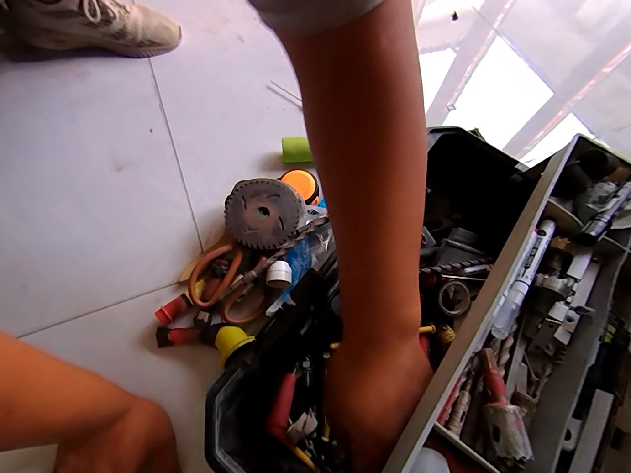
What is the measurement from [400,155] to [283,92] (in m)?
0.453

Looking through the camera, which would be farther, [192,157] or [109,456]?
[192,157]

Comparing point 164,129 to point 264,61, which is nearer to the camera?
point 164,129

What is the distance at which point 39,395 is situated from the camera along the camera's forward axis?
0.812 feet

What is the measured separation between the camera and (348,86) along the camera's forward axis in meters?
0.203

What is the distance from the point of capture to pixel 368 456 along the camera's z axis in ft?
0.737

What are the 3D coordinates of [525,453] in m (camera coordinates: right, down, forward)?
(0.135, 0.140, 0.190)

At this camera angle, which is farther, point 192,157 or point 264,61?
point 264,61

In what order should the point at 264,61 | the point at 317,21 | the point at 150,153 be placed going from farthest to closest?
the point at 264,61, the point at 150,153, the point at 317,21

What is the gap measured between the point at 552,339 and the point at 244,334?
0.326 m

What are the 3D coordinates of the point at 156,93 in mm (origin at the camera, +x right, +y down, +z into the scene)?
(-311, -279, 574)

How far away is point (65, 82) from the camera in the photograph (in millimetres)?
565

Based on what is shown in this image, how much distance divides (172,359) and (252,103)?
478 mm

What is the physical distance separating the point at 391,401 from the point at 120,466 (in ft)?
0.979

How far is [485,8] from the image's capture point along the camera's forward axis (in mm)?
968

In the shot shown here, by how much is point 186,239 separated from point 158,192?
104 millimetres

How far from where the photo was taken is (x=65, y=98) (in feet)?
1.791

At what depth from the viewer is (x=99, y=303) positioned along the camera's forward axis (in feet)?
1.341

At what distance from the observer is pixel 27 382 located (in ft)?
0.797

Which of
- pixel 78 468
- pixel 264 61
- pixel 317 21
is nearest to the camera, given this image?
pixel 317 21

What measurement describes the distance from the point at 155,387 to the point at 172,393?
2.3 centimetres

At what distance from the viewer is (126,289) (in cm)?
42.3

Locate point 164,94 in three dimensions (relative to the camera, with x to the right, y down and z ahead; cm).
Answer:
(-29.6, -27.8, 57.5)
